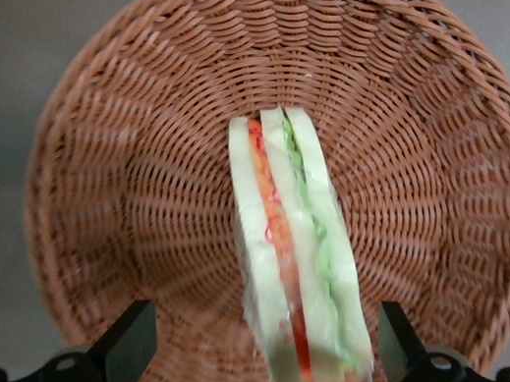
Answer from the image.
In the camera view, which horizontal direction from the gripper is the basket seen at x=453, y=111 in?
=> Right.
which direction does the basket seen at x=453, y=111 need to be dragged to reach the sandwich seen at x=293, y=259, right or left?
=> Left.
With respect to the picture, does the sandwich seen at x=293, y=259 head down or up to reach the basket seen at x=453, y=111?
=> Up.
